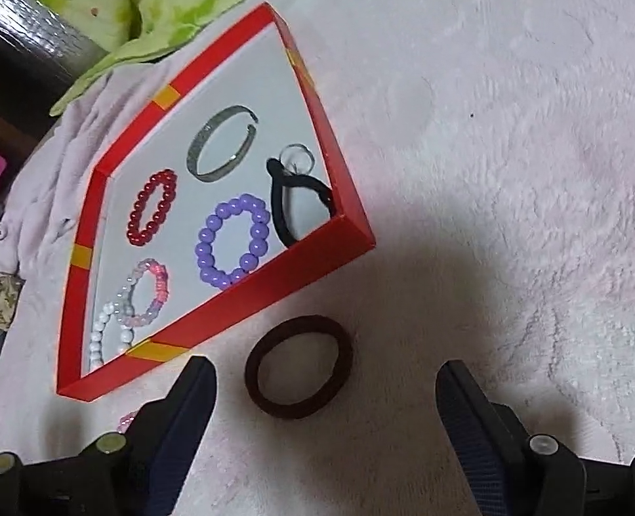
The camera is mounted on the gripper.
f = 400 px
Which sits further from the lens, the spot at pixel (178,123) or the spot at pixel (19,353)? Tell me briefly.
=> The spot at pixel (19,353).
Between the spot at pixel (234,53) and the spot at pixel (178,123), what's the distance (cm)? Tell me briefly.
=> Best guess: 8.5 centimeters.
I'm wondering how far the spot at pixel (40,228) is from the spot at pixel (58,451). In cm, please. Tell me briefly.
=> Looks like 40.7 centimeters.
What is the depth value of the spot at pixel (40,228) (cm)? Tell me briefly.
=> I'd estimate 54.9 centimeters.
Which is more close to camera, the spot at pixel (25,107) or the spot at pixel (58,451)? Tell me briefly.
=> The spot at pixel (58,451).
